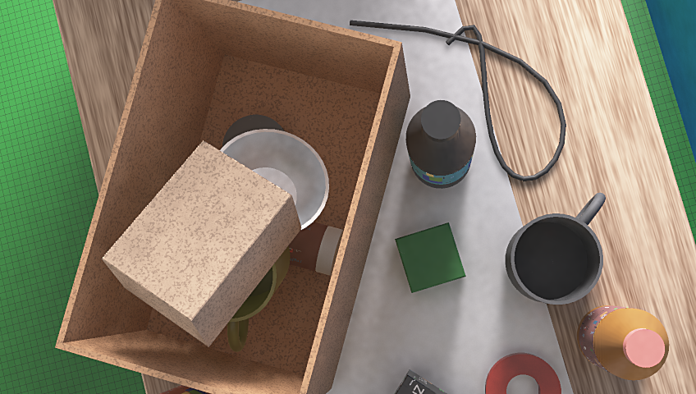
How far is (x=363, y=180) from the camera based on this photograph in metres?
0.746

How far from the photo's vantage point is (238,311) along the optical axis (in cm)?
86.1

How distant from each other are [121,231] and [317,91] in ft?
0.859

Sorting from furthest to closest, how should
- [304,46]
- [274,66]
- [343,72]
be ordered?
[274,66], [343,72], [304,46]

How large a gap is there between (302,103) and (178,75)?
0.511 ft

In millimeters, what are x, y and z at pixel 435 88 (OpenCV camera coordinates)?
(87, -109, 969)

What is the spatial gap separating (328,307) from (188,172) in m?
0.153

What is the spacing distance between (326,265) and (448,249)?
0.117 m

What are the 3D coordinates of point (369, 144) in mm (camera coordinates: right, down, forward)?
(17, -40, 748)

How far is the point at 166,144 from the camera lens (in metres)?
0.880

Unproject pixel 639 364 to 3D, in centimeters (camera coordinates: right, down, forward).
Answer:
(23.0, 13.2, 76.4)

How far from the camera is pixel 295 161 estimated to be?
0.871 meters

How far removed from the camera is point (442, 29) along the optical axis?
974 millimetres

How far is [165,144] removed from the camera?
0.878 metres

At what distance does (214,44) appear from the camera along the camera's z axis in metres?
0.947

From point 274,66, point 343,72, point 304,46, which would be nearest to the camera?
point 304,46

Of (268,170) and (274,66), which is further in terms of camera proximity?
(274,66)

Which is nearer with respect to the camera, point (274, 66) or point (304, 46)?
point (304, 46)

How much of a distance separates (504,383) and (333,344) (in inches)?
7.12

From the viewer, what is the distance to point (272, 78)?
3.224 ft

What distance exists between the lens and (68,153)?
165.4cm

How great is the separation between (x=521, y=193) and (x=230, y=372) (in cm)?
33.3
